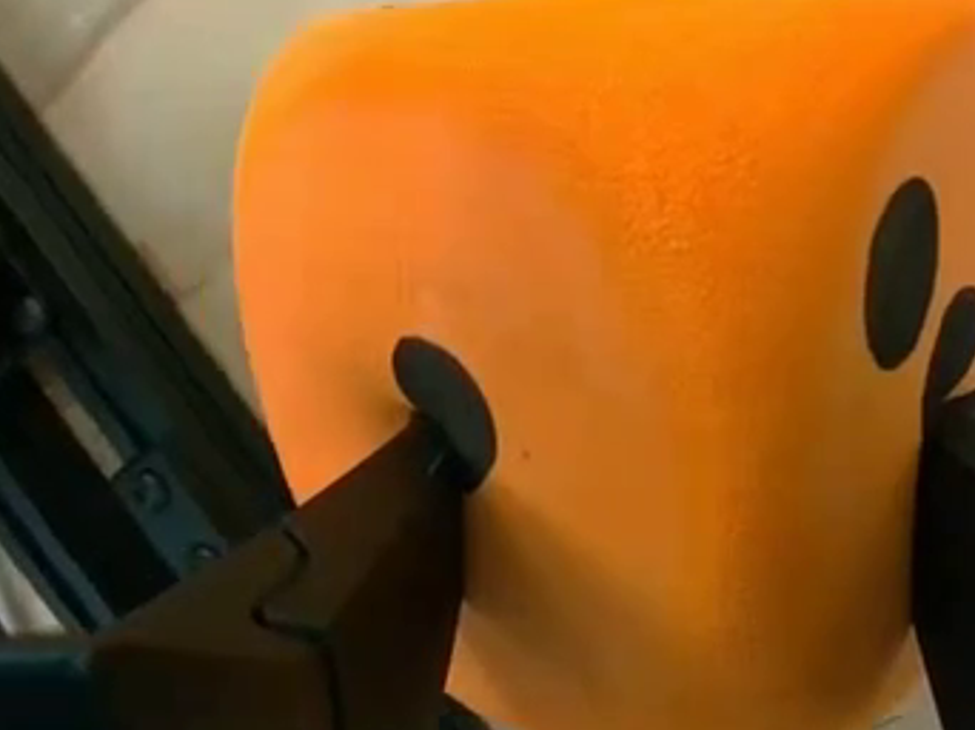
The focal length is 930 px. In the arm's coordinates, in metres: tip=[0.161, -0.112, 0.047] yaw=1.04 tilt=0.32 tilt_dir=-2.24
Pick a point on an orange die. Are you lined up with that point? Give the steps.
Orange die: pixel (648, 300)
Where the gripper would land: (669, 440)
Offset right in the image ≈ 0.004 m
Offset up in the image ≈ 0.028 m
Image right, in the arm's axes = (cos(yaw), sin(yaw)) = (cos(1.04), sin(1.04)) = (0.506, 0.862)
Image up, in the arm's axes = (-sin(yaw), cos(yaw)) = (-0.862, 0.506)
Move = offset right × image right + offset up × image up = 0.004 × (0.506, 0.862) + 0.028 × (-0.862, 0.506) = (-0.022, 0.018) m
Target = tip + move = (0.161, -0.112) + (-0.022, 0.018) = (0.139, -0.094) m
Distance to move = √((-0.022)² + 0.018²) = 0.028 m
Lined up (within 0.02 m)? 0.028 ≥ 0.02, so no
